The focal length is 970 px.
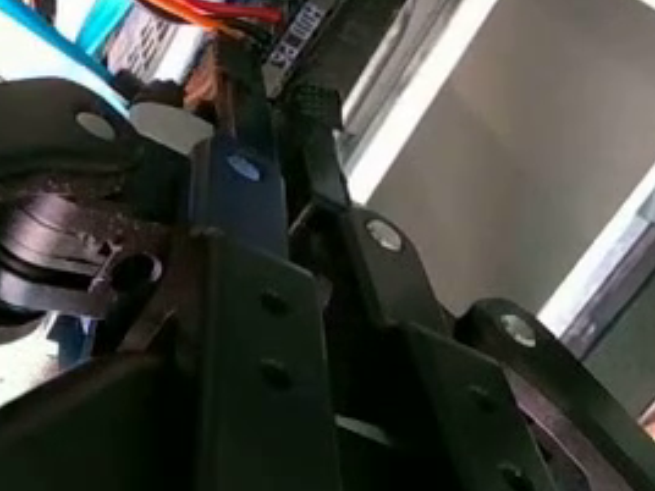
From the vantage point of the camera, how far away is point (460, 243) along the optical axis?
255mm

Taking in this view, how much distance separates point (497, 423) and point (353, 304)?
2.5cm

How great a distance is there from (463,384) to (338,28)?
0.082 metres

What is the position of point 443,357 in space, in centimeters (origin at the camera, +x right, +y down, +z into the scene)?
(1.1, 1.1, 10.1)

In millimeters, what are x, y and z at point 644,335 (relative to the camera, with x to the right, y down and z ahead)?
(55, 16, 180)

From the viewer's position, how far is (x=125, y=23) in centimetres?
22.6

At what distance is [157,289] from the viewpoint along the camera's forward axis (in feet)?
0.343

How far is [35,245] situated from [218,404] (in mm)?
38

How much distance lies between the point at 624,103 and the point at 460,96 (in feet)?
0.288

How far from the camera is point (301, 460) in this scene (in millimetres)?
77

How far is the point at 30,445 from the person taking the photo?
7.4cm

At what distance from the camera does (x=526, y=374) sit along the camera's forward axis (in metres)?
0.117

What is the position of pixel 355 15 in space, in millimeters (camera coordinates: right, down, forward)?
(5, -38, 161)

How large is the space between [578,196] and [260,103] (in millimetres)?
91

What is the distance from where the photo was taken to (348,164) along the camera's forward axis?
0.176m

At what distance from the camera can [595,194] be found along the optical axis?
0.197 metres

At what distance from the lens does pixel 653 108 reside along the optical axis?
186mm

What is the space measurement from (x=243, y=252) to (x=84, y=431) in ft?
0.089
